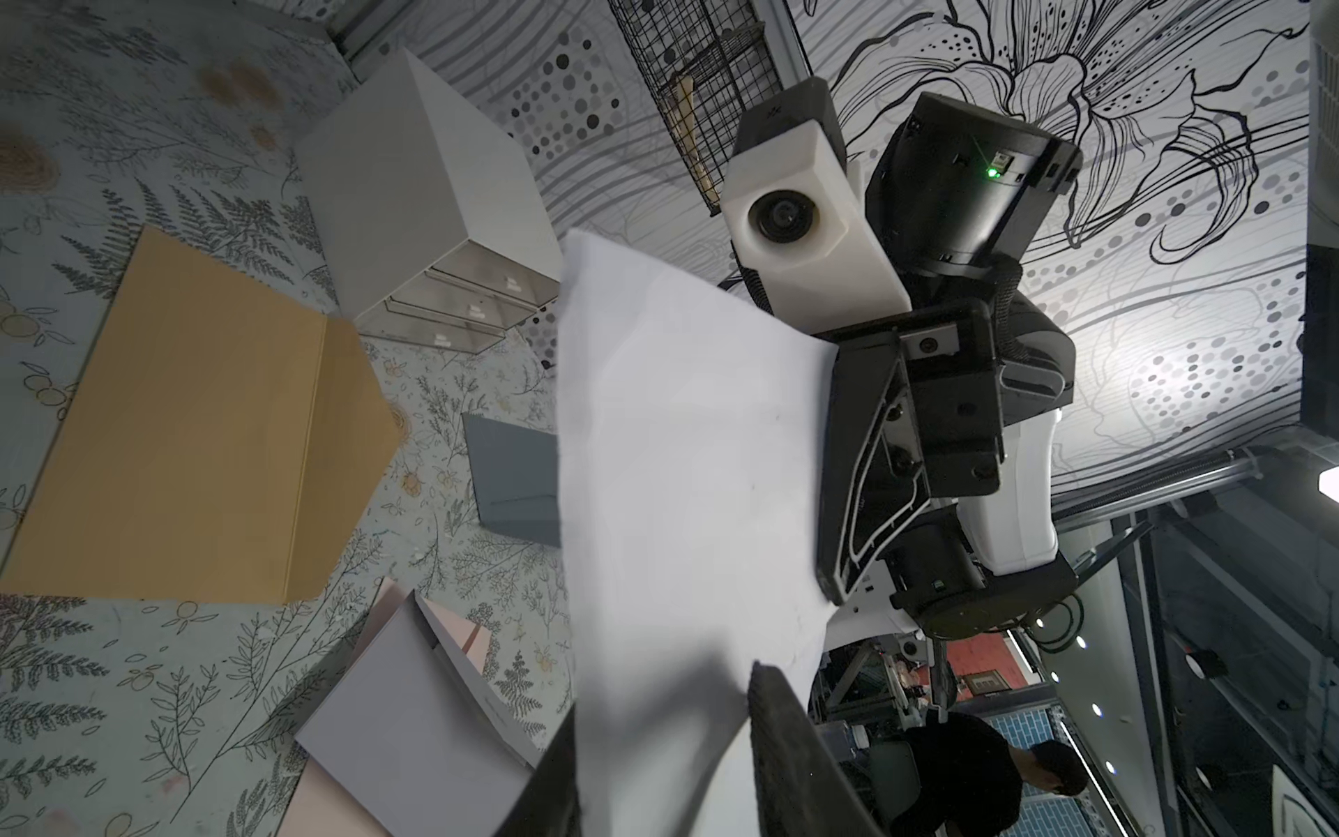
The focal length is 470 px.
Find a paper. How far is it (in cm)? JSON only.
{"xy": [220, 455], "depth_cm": 29.5}
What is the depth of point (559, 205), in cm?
65.1
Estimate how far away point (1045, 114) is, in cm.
54.7
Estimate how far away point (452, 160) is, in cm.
38.4
